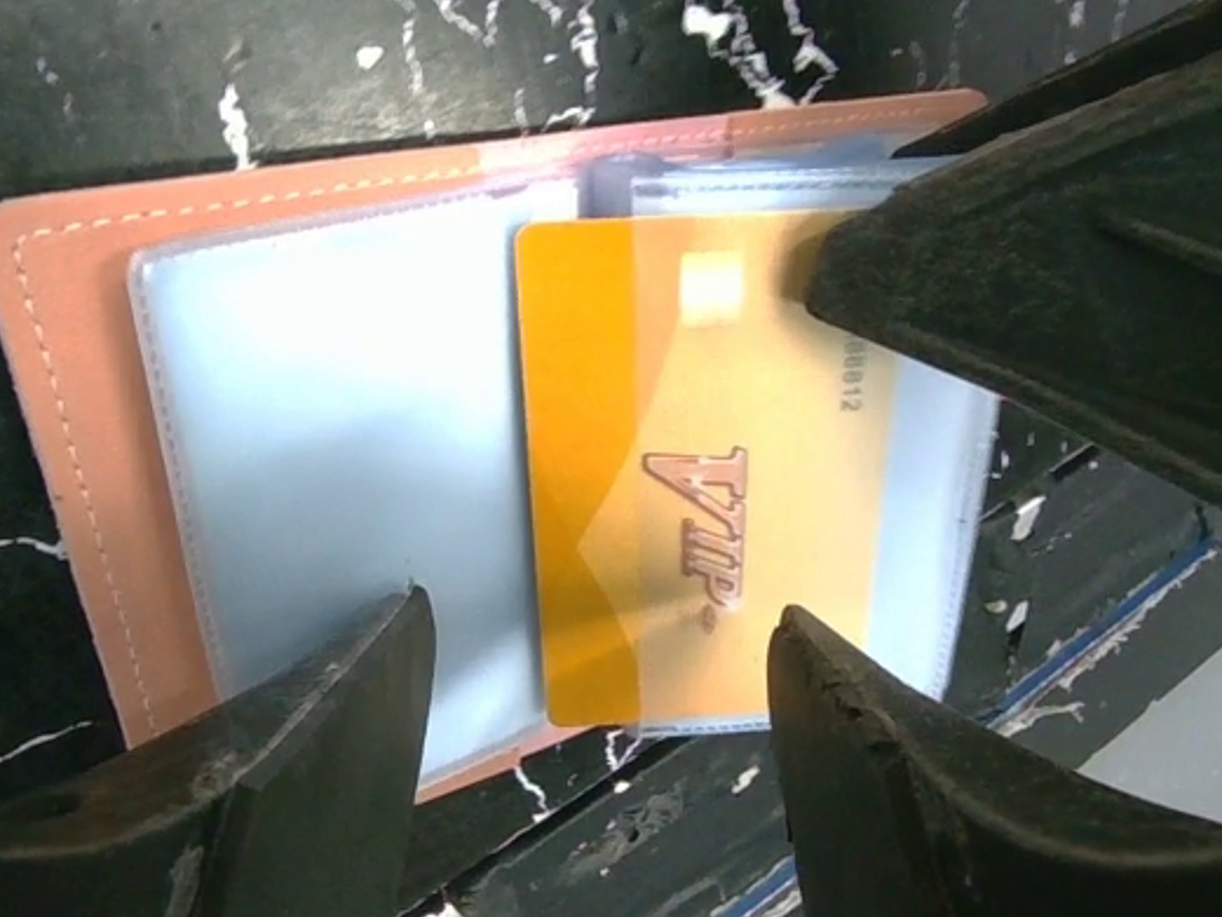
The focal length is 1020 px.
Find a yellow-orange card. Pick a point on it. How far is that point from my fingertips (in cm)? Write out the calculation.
Where the fingertips would meet: pixel (591, 619), depth ≈ 14.9 cm
Yellow-orange card: pixel (704, 404), depth ≈ 14.8 cm
Forward = object depth - fingertip depth = 14.8 - 14.9 = -0.1 cm
Right of the fingertips ≈ 1.6 cm
Down from the fingertips ≈ -3.1 cm
Total distance = sqrt(forward^2 + right^2 + down^2) = sqrt((-0.1)^2 + 1.6^2 + (-3.1)^2) = 3.5 cm
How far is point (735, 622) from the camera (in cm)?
16.7
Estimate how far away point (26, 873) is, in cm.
4.7
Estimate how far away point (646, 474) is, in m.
0.153
